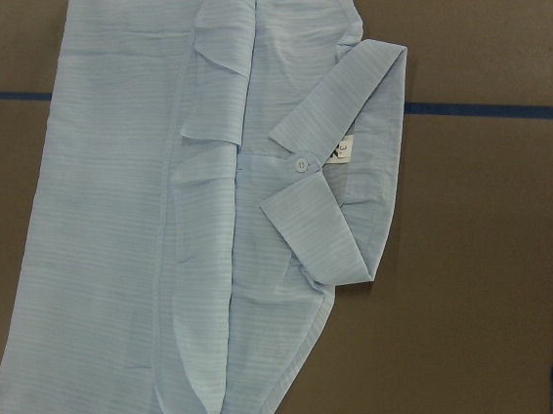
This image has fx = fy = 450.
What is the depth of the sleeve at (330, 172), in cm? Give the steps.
True span ≈ 20.1 cm
Endpoints: (317, 281), (346, 54)
Span in pixels = √((346 − 317)² + (281 − 54)²) = 229 px
Distance from the camera = focal length × true span ÷ span in pixels = 450 × 20.1 ÷ 229 = 39.5 cm
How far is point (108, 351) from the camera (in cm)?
43.9
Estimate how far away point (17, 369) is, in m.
0.468
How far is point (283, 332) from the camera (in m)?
0.384
